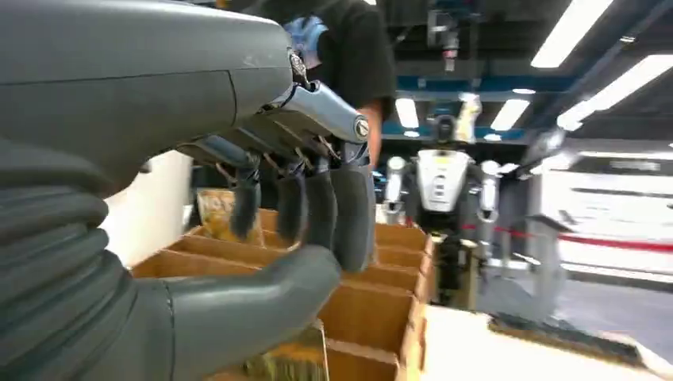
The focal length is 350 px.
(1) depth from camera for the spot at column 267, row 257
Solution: 24.6 centimeters
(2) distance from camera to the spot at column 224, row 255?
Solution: 25.5 centimeters
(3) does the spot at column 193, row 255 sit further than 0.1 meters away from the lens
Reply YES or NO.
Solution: YES
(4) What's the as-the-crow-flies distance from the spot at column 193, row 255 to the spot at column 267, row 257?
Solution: 5.3 centimeters
